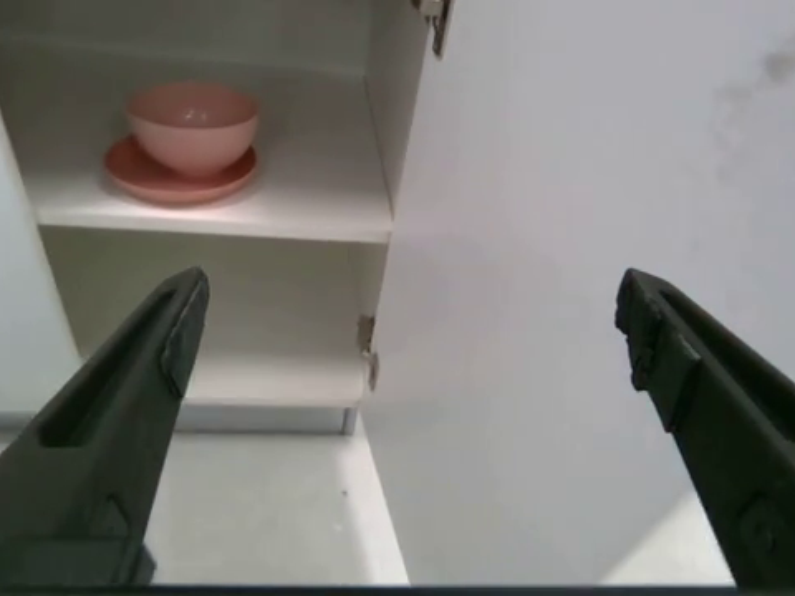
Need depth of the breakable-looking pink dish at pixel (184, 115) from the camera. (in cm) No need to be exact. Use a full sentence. The distance from the camera to the breakable-looking pink dish at pixel (184, 115) is 63 centimetres.
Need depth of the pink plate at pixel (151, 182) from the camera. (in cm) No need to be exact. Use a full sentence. The distance from the camera to the pink plate at pixel (151, 182) is 56 centimetres.
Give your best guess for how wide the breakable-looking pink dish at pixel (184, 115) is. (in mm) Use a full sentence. From the image, the width of the breakable-looking pink dish at pixel (184, 115) is estimated at 123 millimetres.
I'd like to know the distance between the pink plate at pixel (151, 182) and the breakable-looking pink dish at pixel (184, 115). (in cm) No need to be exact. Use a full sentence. A straight line from the pink plate at pixel (151, 182) to the breakable-looking pink dish at pixel (184, 115) would be 12 centimetres long.
